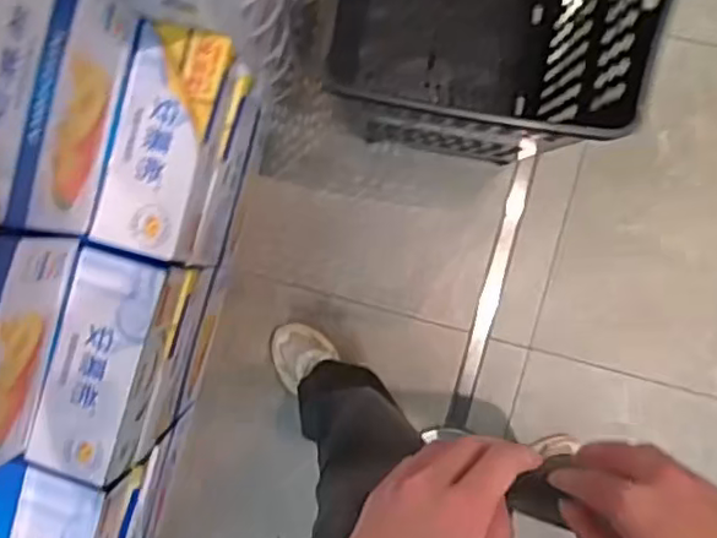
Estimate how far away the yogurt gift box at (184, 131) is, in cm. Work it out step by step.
Opposite edges: (207, 34), (152, 261)
Real size ≈ 31.3 cm
Size in the image = sqrt((207 - 152)^2 + (261 - 34)^2) = 234 px
Focal length ≈ 730 px
Distance from the camera = focal length * real size / size in the image = 730 * 31.3 / 234 = 97.6 cm
